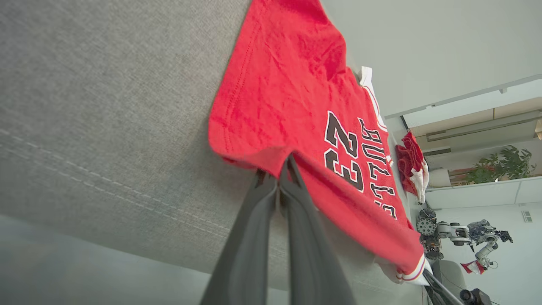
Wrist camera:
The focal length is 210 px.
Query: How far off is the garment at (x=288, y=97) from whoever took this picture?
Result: 0.21 m
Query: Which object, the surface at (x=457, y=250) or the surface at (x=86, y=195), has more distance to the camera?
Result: the surface at (x=457, y=250)
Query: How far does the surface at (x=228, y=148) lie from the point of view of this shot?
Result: 0.16 m
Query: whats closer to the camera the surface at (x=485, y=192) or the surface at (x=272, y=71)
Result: the surface at (x=272, y=71)
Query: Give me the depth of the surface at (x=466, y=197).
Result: 2.69 m
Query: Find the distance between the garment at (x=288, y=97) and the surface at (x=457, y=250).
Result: 3.31 m
